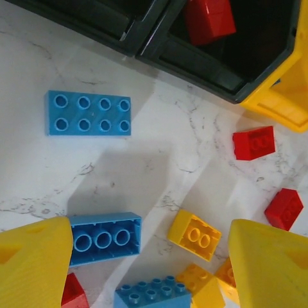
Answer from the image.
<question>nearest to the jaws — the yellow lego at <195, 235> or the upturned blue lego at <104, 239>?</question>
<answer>The upturned blue lego.</answer>
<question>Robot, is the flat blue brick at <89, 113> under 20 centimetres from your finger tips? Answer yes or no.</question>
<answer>Yes.</answer>
